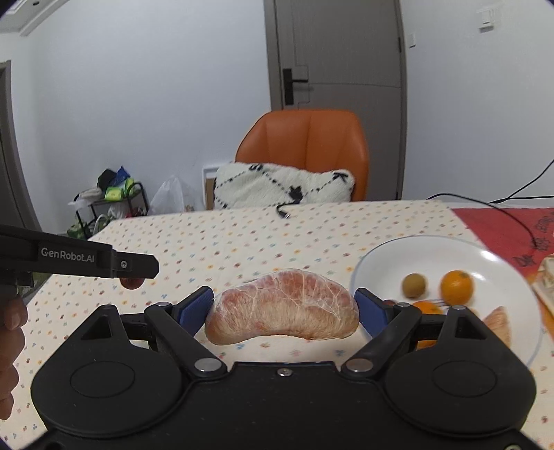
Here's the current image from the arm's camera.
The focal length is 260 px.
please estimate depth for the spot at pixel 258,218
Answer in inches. 17.7 inches
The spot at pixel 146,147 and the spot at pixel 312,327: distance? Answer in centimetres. 189.0 centimetres
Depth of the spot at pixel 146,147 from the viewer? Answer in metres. 1.595 metres
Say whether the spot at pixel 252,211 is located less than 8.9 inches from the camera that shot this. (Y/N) N
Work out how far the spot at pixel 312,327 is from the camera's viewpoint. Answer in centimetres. 12.3 centimetres
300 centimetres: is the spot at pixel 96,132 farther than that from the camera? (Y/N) N
